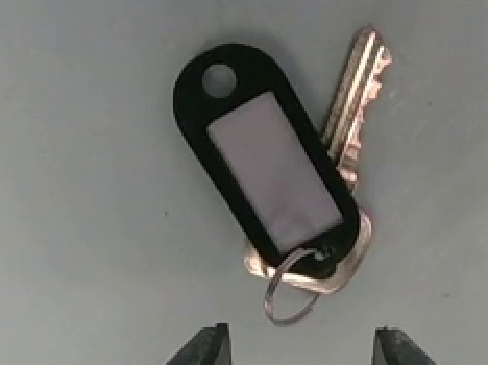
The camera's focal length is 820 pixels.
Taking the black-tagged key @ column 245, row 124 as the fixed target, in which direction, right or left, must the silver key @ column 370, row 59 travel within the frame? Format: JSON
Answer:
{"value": "left"}
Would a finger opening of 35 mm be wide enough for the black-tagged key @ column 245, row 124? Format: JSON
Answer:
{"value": true}
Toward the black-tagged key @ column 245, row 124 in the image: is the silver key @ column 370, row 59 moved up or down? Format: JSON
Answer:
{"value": "down"}
